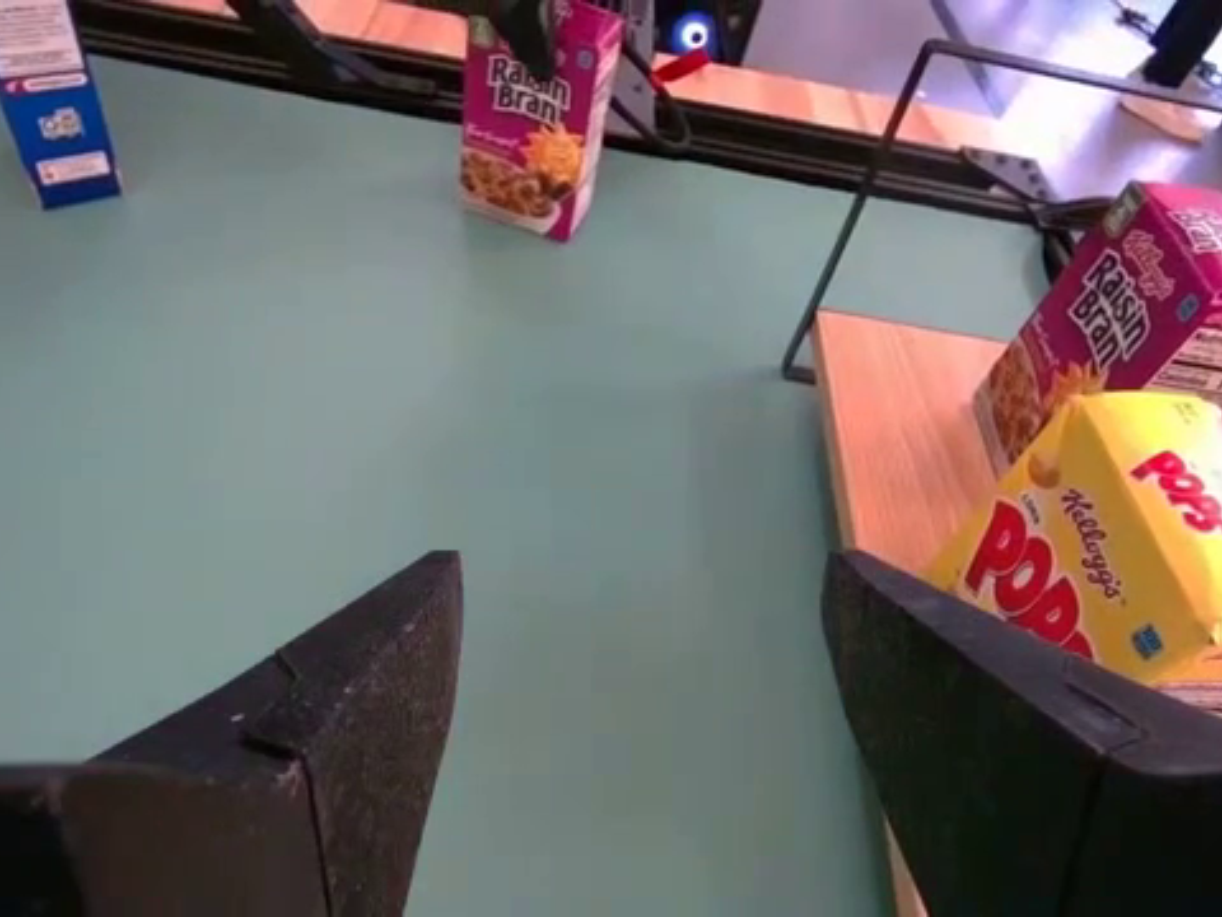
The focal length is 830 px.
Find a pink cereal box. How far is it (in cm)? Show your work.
Location: (530, 123)
Opposite edges: (465, 106), (601, 125)
Size in the image = √((601 − 465)² + (125 − 106)²) = 137 px
Real size ≈ 7.6 cm
Distance = focal length × real size ÷ size in the image = 830 × 7.6 ÷ 137 = 46.0 cm
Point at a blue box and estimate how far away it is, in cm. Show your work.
Location: (16, 62)
Opposite edges: (3, 108), (93, 79)
Size in the image = √((93 − 3)² + (108 − 79)²) = 95 px
Real size ≈ 4.3 cm
Distance = focal length × real size ÷ size in the image = 830 × 4.3 ÷ 95 = 37.6 cm
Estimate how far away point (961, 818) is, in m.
0.076
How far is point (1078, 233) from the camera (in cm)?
57.1
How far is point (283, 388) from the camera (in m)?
0.389
